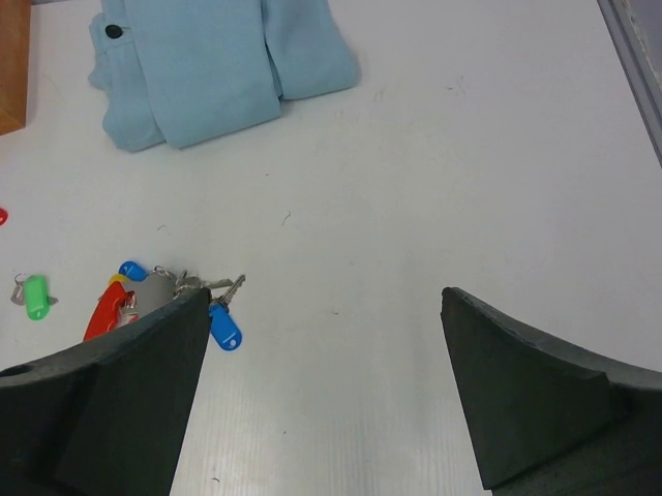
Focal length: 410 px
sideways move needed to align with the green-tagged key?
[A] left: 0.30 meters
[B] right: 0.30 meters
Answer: [A]
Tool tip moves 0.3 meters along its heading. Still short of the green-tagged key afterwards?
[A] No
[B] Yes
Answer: [A]
